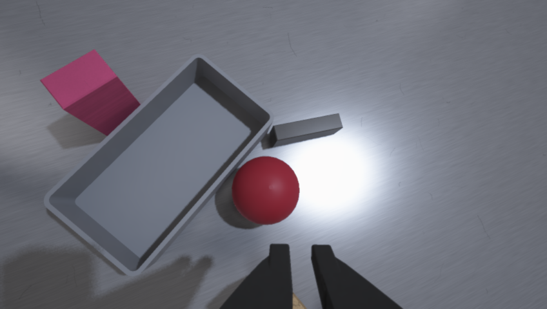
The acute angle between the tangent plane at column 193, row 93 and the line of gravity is 90°.
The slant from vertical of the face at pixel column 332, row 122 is 90°.
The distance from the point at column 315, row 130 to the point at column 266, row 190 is 8.1 cm.
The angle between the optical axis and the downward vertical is 14°.
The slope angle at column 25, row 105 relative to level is 0°.
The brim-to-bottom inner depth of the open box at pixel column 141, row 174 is 3.4 cm.
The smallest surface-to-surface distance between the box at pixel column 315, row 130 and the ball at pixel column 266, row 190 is 1.6 cm.
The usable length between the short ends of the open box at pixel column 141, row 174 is 15.7 cm.
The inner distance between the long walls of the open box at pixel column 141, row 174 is 8.2 cm.
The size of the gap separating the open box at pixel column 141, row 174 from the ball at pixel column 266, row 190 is 0.4 cm.
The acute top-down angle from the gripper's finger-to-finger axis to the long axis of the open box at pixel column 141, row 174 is 52°.
